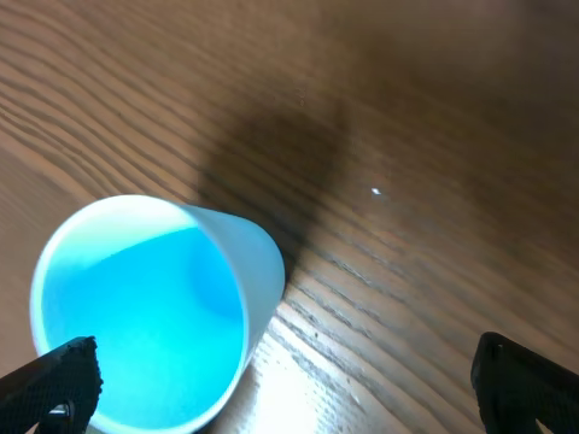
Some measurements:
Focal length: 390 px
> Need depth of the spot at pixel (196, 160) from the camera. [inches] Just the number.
8.1
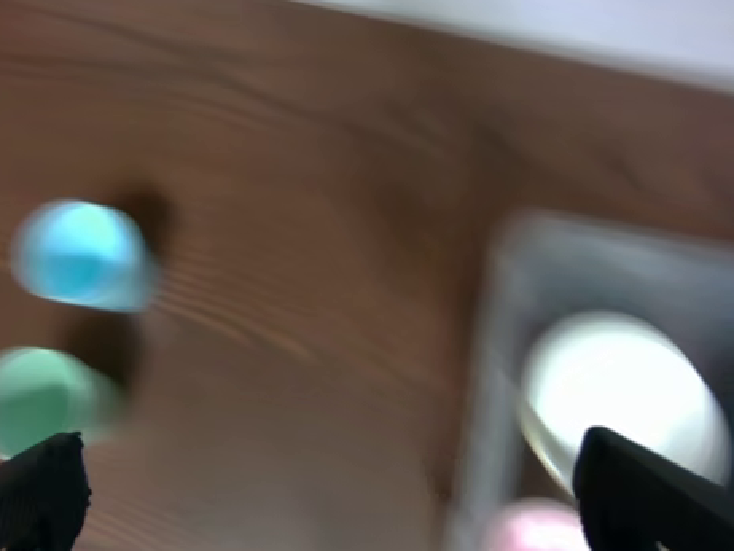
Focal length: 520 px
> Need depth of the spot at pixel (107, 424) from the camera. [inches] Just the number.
15.6
